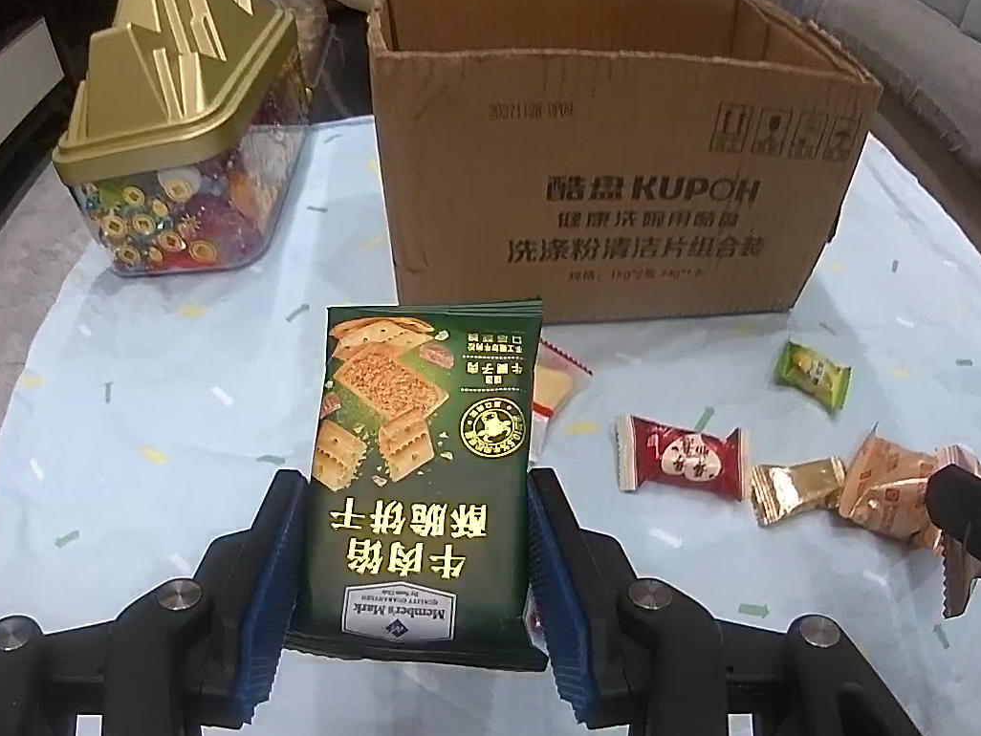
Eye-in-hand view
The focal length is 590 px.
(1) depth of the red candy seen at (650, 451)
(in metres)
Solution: approximately 0.235 metres
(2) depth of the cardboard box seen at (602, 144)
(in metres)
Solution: approximately 0.219 metres
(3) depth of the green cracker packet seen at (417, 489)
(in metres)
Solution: approximately 0.112 metres
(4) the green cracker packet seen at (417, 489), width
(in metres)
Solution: approximately 0.043 metres
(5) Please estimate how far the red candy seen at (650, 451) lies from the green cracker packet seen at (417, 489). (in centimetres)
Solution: approximately 16.1 centimetres
